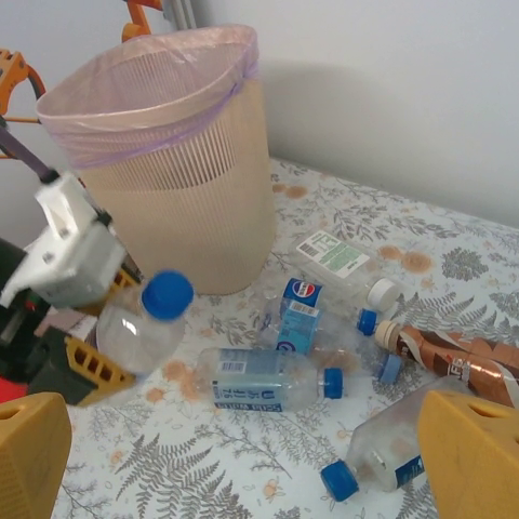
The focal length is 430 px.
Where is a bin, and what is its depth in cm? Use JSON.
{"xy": [187, 205], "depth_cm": 49.7}
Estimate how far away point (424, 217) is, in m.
0.657
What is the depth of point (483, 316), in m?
0.512
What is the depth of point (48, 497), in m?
0.086
